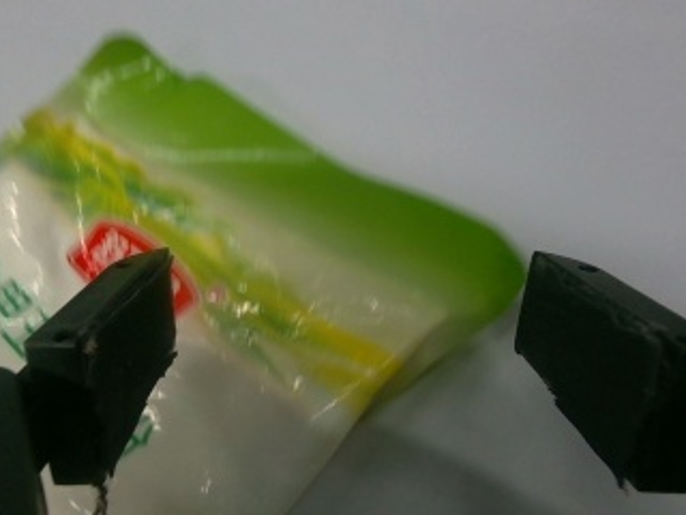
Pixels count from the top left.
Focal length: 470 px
> Say the depth of the bag at pixel (275, 282).
4.5 in
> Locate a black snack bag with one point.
I can't see the black snack bag here.
